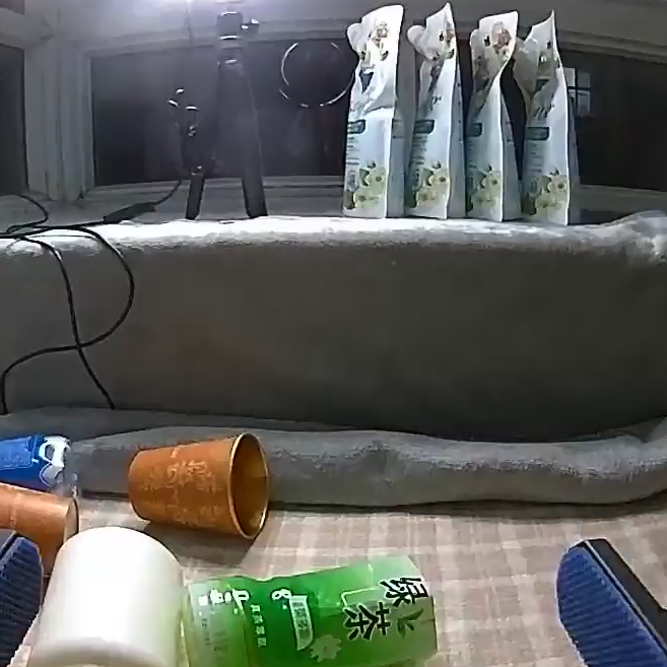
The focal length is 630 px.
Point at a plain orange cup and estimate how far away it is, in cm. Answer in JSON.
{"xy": [208, 483], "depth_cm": 40.3}
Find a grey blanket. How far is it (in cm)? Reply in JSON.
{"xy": [367, 470], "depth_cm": 45.4}
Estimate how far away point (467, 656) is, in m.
0.31
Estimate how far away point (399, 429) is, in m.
0.50
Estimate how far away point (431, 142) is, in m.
0.60
